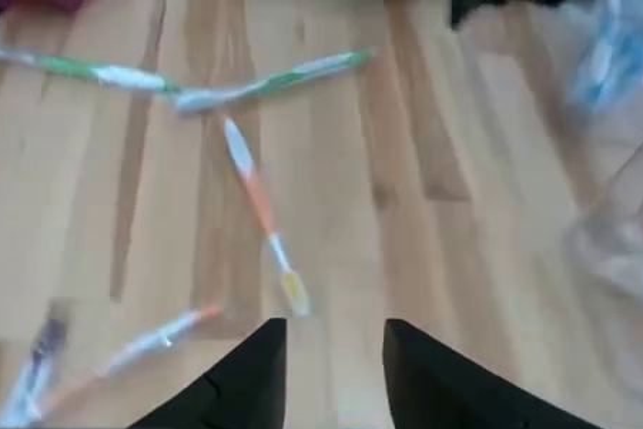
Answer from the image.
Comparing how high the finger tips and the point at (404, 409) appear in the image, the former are higher.
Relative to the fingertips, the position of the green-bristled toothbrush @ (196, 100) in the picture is higher.
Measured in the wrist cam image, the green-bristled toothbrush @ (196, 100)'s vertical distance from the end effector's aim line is 0.04 metres up.
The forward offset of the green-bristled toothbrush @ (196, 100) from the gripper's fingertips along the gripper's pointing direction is 0.31 metres.
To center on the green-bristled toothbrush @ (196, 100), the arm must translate left.
